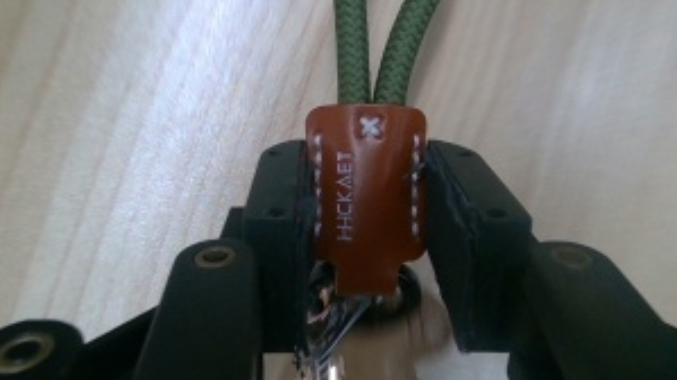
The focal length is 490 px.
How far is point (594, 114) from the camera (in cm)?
13.8
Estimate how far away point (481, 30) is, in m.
0.135
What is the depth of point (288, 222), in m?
0.079
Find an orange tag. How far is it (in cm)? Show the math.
Pixel: (365, 139)
Opposite edges: (365, 105), (365, 292)
Apparent span = 292 - 105 = 187 px
True span ≈ 3.9 cm
Distance = focal length · true span / apparent span = 490 · 3.9 / 187 = 10.2 cm
